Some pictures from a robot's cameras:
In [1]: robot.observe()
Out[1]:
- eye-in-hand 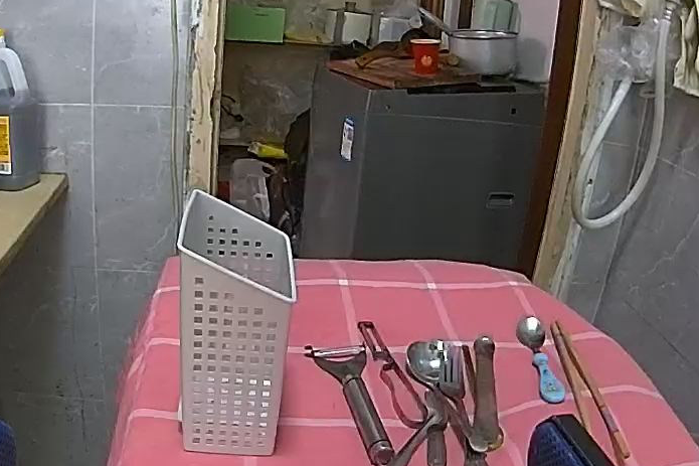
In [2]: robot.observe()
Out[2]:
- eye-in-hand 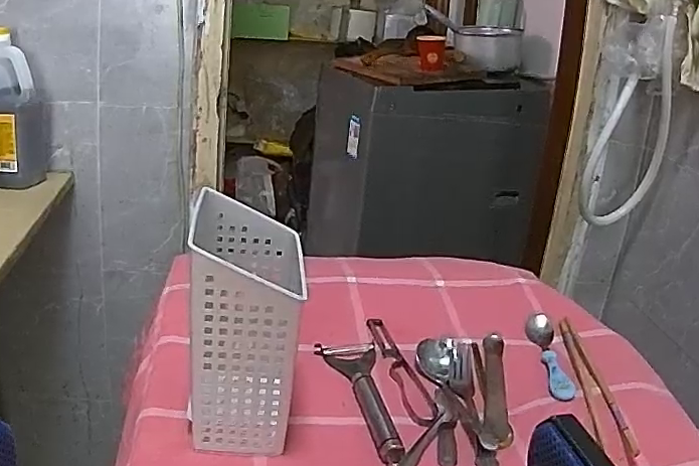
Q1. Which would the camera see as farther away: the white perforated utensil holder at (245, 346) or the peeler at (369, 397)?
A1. the peeler

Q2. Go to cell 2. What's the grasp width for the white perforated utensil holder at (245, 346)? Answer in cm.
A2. 7.1 centimeters

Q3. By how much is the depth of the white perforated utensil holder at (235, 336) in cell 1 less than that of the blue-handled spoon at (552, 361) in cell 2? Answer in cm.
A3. 14.4 centimeters

